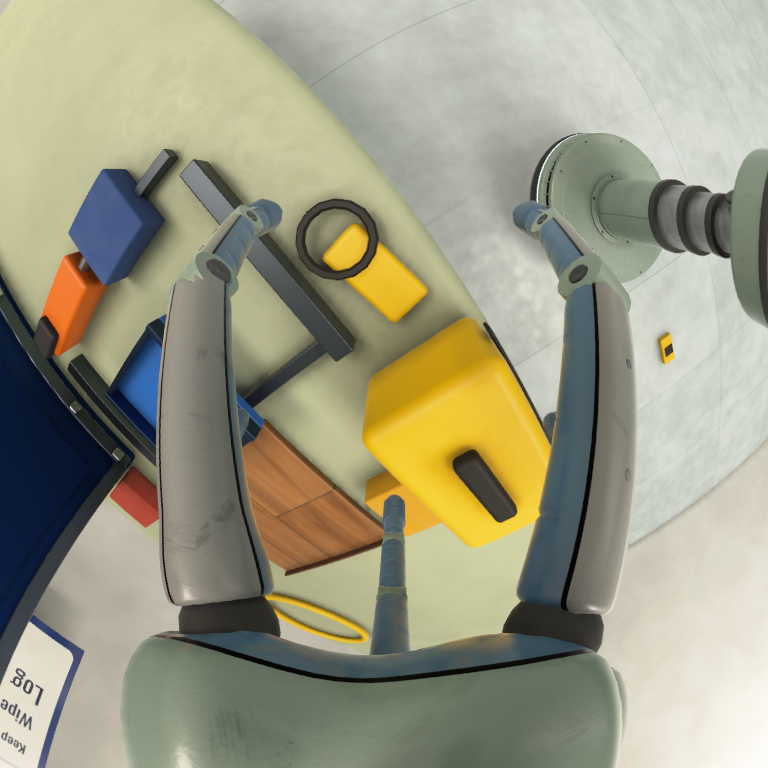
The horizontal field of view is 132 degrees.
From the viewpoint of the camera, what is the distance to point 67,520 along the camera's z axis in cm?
29.2

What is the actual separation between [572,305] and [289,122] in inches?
12.90

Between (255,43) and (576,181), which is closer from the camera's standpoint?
(255,43)

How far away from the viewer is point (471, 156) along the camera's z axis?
83.4cm

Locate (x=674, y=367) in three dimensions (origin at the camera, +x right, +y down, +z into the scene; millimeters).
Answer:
(1360, -77, 1144)

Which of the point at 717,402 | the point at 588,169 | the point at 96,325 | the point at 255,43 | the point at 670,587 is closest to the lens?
the point at 255,43

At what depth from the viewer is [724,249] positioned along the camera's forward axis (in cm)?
32.9

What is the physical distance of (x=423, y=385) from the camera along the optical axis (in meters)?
0.273

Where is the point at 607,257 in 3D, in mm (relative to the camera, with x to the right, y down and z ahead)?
(601, -340, 713)

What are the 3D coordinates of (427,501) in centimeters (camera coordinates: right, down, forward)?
(4.2, 11.4, 30.8)

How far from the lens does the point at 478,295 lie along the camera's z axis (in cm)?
105.5

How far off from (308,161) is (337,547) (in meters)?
0.559

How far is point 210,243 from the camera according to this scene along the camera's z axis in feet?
0.243

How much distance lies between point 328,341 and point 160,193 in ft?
0.872

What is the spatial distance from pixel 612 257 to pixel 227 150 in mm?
908

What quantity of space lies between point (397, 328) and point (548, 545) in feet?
1.057

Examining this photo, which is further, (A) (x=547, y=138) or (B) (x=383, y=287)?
(A) (x=547, y=138)

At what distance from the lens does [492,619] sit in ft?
2.422

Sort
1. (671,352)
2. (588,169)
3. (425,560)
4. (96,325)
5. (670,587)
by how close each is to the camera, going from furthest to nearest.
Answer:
(670,587)
(671,352)
(588,169)
(425,560)
(96,325)

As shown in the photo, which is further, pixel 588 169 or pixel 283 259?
pixel 588 169

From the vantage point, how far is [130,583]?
1048 millimetres

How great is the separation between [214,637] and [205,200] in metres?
0.344

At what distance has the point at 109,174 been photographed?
221mm
